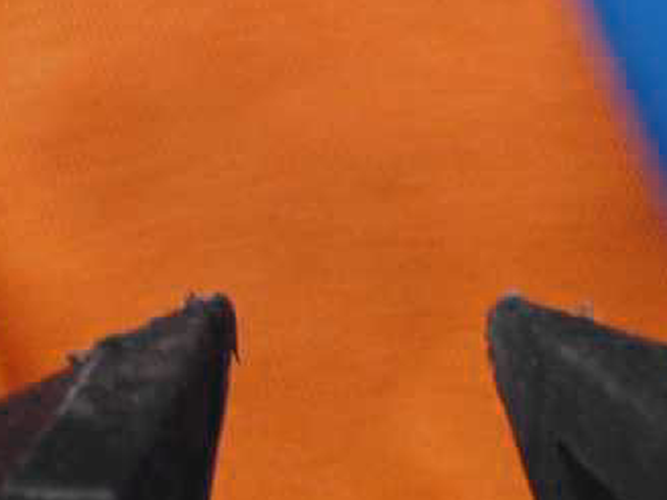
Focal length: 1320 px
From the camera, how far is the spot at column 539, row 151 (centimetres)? around 26.8 centimetres
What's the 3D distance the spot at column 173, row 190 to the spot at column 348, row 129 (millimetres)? around 39 millimetres
